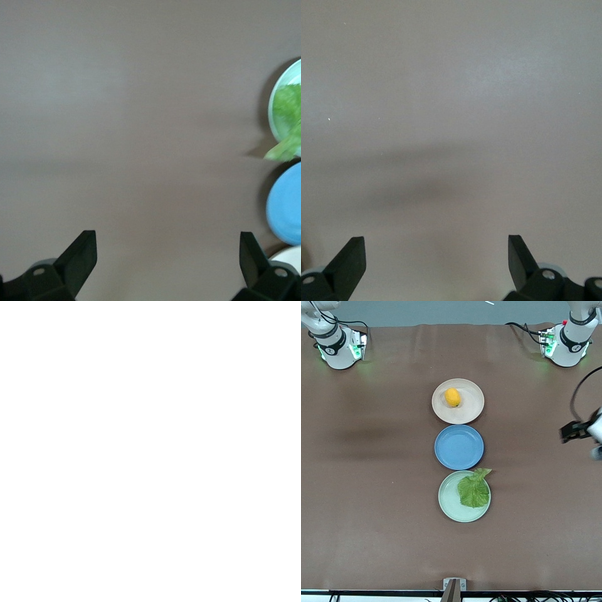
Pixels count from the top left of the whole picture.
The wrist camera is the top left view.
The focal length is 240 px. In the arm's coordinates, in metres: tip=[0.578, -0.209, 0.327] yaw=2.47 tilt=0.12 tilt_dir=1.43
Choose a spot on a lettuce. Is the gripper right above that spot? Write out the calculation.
Lettuce: pixel (300, 115)
Where the gripper would land: (168, 153)
Gap right in the picture ≈ 0.262 m
Gap up in the picture ≈ 0.070 m
Picture right, in the arm's axes = (cos(yaw), sin(yaw)) = (cos(2.47), sin(2.47)) = (-0.783, 0.622)
Picture up, in the arm's axes = (-sin(yaw), cos(yaw)) = (-0.622, -0.783)
Move = gap right * picture right + gap up * picture up = 0.262 * (-0.783, 0.622) + 0.070 * (-0.622, -0.783) = (-0.249, 0.108) m
Target = tip + move = (0.578, -0.209) + (-0.249, 0.108) = (0.329, -0.101) m
Length of the move = sqrt((-0.249)^2 + 0.108^2) = 0.271 m
Lined up (within 0.02 m)? 0.271 >= 0.02, so no
